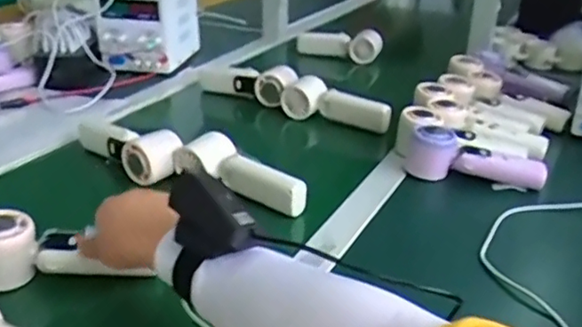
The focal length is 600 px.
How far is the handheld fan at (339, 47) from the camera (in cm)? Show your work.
Endpoints: (295, 46), (382, 46)
Real size ≈ 18.3 cm
Size in the image = 382 - 295 = 87 px
Distance from the camera = focal length × real size / size in the image = 600 × 18.3 / 87 = 126.2 cm
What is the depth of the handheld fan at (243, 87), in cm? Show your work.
Endpoints: (199, 82), (299, 79)
Real size ≈ 17.0 cm
Size in the image = √((299 - 199)² + (82 - 79)²) = 100 px
Distance from the camera = focal length × real size / size in the image = 600 × 17.0 / 100 = 102.0 cm
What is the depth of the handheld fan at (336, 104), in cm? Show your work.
Endpoints: (281, 94), (391, 111)
Real size ≈ 17.1 cm
Size in the image = √((391 - 281)² + (111 - 94)²) = 111 px
Distance from the camera = focal length × real size / size in the image = 600 × 17.1 / 111 = 92.4 cm
